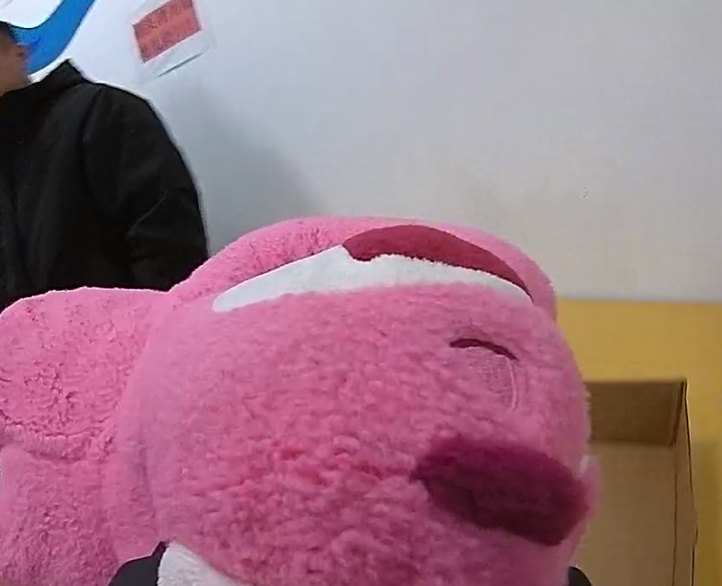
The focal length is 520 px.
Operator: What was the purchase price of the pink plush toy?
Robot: The photo cannot show this.
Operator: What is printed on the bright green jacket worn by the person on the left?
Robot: The jacket worn by the person on the left is black, not bright green.
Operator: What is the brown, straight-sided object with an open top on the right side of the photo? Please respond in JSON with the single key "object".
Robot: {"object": "cardboard box"}
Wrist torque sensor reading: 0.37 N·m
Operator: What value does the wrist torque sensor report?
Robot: The wrist torque sensor reports 0.37 N·m.
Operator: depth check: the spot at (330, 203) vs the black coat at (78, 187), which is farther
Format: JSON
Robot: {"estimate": "spot at (330, 203)"}
